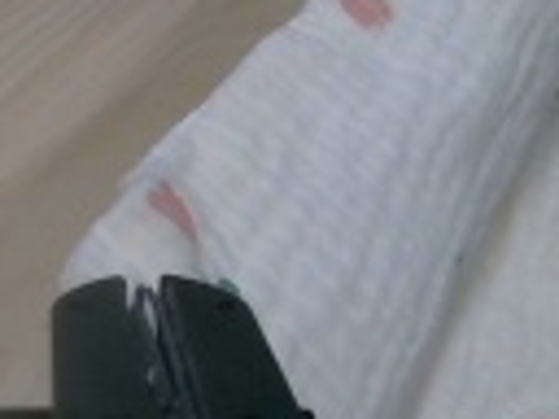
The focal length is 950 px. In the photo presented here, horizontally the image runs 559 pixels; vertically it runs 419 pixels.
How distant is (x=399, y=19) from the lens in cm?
21.6

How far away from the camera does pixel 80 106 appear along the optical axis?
0.289 m

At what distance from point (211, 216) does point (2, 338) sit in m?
0.092

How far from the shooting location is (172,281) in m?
0.113

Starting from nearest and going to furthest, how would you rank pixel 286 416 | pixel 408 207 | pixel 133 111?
pixel 286 416, pixel 408 207, pixel 133 111

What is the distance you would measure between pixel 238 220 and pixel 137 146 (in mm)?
134

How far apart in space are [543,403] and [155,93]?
0.470 feet

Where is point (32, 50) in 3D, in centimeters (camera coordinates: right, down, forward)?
(-7.9, -5.2, 30.2)

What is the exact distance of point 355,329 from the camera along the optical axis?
0.160 metres

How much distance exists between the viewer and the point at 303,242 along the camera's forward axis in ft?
0.531

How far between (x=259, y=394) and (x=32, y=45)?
9.51 inches

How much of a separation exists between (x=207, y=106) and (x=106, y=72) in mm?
137

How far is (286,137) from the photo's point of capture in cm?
17.8

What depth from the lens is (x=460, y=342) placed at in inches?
10.49

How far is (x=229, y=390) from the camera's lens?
8.6cm

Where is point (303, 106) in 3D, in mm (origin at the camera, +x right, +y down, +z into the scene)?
(4, -19, 186)

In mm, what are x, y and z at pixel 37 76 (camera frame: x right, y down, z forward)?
(-76, -42, 293)

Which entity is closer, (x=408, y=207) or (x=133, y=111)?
(x=408, y=207)

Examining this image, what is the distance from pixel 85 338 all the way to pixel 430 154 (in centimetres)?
11.4

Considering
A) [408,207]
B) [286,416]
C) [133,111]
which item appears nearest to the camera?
[286,416]

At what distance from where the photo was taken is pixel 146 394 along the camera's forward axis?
84mm

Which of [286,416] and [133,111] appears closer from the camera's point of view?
[286,416]
